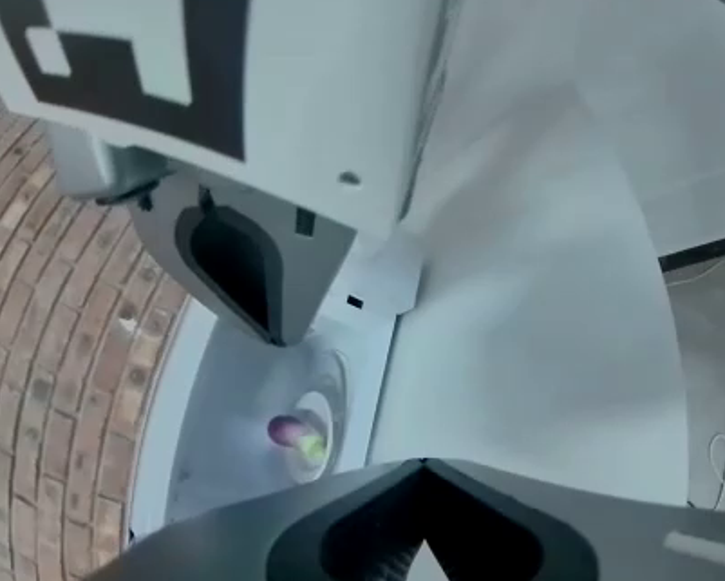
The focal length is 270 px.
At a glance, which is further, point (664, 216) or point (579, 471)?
point (664, 216)

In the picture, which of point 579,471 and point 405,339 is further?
point 405,339

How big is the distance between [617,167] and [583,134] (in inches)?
3.40

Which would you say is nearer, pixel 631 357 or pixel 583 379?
pixel 631 357

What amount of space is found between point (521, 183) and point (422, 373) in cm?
26.5

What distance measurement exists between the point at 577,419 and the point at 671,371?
0.235 ft

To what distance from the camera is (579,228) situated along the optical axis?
0.201m

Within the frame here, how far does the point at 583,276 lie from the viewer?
0.591 feet

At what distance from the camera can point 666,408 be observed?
8.8 cm

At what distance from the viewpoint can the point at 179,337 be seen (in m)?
0.249

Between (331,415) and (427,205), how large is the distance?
0.365 m

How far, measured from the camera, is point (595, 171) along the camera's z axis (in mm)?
210

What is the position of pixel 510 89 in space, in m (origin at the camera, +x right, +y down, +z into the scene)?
(0.248, -0.387, 0.410)

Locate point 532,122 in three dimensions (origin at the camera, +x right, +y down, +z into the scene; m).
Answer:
(0.238, -0.267, 0.336)

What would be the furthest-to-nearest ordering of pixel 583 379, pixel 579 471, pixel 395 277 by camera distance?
pixel 395 277, pixel 583 379, pixel 579 471

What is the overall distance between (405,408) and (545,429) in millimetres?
167

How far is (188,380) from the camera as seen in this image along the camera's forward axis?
24.1 cm

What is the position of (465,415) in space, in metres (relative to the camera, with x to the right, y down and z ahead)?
(0.092, 0.115, 0.220)

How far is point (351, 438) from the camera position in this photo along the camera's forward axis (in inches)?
11.52

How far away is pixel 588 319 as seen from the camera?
16.1 centimetres

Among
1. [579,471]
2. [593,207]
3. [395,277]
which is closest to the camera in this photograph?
[579,471]

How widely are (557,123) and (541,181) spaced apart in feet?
0.385

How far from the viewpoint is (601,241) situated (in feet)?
0.582
